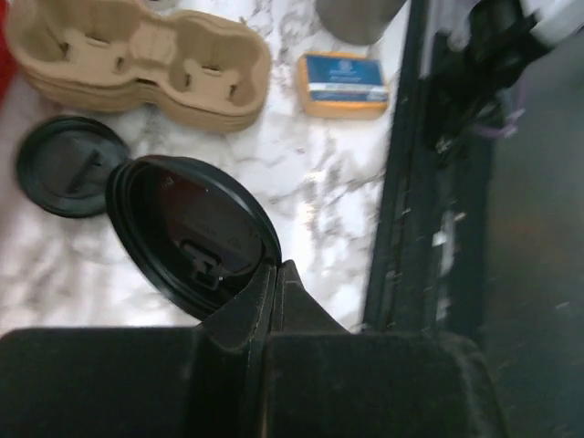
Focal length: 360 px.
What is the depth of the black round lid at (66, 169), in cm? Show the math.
Actual size ~ 9.0 cm
Endpoints: (48, 210), (89, 118)
Size in the image = sqrt((89 - 48)**2 + (210 - 118)**2) = 101 px
Distance from the camera = focal length * actual size / size in the image = 360 * 9.0 / 101 = 32.1 cm
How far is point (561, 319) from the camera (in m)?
0.463
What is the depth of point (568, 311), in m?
0.469
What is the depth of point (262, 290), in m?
0.107
